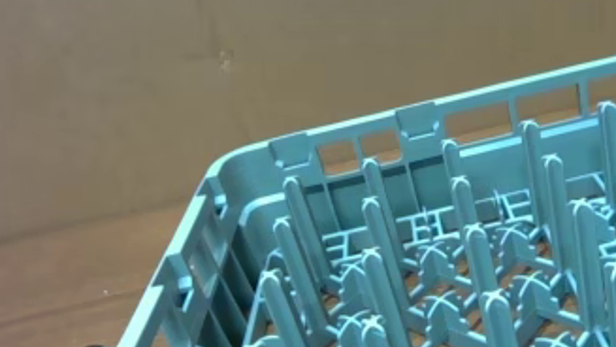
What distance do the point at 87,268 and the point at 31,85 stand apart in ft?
0.61

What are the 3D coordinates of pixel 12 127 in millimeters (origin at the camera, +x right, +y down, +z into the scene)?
(-289, -47, 660)

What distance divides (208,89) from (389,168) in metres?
0.24

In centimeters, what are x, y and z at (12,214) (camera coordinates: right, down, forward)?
(-30.8, 4.2, 70.7)

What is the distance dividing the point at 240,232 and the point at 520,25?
32.5 centimetres

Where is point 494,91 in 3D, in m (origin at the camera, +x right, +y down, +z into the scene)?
(0.131, -0.057, 0.412)

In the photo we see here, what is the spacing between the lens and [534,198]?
0.42 metres

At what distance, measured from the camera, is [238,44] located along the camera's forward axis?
595 millimetres

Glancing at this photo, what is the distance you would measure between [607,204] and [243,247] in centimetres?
25.6

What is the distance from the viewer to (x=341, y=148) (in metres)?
0.47

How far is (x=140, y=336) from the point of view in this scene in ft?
0.94

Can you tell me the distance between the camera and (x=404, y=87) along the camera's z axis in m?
0.59

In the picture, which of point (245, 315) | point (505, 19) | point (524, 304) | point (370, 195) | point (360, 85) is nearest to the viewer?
point (524, 304)

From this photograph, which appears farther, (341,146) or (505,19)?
(505,19)

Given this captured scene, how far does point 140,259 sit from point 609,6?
49.1cm

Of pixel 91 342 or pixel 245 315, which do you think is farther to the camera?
pixel 91 342

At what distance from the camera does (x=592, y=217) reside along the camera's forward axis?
281mm

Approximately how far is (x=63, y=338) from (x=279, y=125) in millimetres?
265

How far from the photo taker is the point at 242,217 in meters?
0.45

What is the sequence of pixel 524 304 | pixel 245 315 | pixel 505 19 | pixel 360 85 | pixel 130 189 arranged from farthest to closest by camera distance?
pixel 130 189 > pixel 360 85 > pixel 505 19 > pixel 245 315 > pixel 524 304

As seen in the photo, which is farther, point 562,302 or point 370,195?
point 370,195

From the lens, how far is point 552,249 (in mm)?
378

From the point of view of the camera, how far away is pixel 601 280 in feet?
0.95
